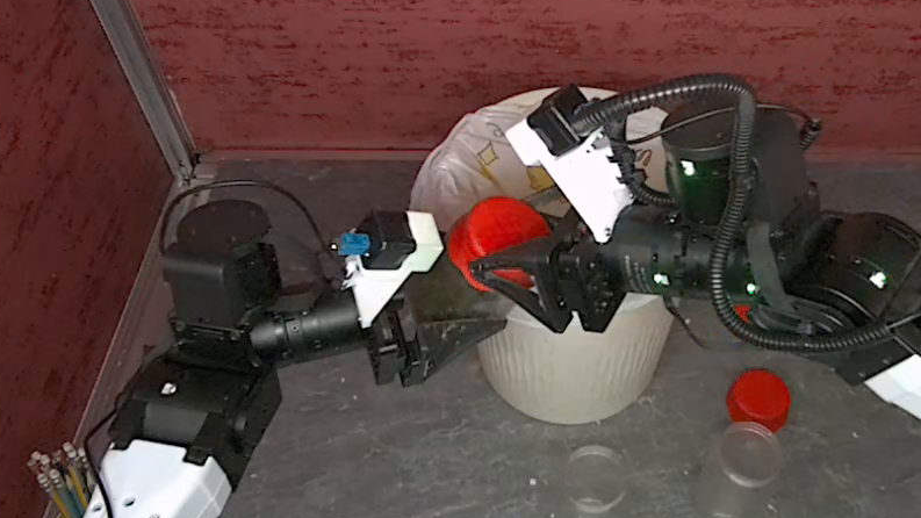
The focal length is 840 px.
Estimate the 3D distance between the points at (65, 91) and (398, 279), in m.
0.66
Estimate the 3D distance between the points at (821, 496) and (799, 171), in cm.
59.0
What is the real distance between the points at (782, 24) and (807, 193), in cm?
68.7
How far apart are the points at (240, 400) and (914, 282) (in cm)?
40.1
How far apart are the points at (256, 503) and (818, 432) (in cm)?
63.1
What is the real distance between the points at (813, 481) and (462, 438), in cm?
39.4
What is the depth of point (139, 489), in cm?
48.0
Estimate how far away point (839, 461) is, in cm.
94.6
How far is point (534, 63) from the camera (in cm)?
113.6
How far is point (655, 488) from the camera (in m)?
0.92
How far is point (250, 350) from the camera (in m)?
0.55
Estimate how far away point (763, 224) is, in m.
0.45
